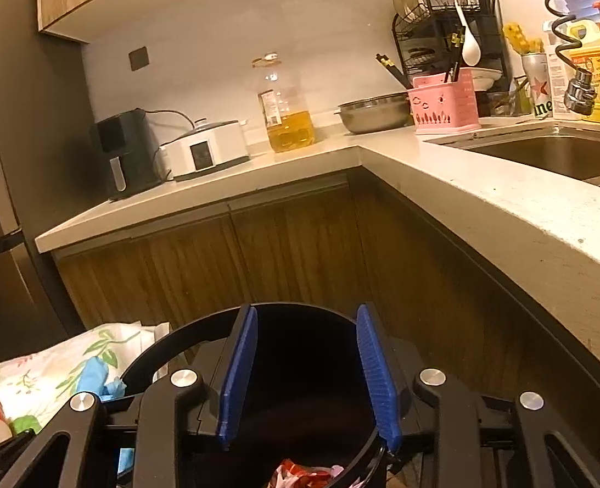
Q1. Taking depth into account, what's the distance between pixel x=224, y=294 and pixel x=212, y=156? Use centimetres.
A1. 42.0

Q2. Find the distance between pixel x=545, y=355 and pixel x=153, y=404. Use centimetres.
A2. 25.7

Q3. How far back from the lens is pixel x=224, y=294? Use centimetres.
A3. 88.9

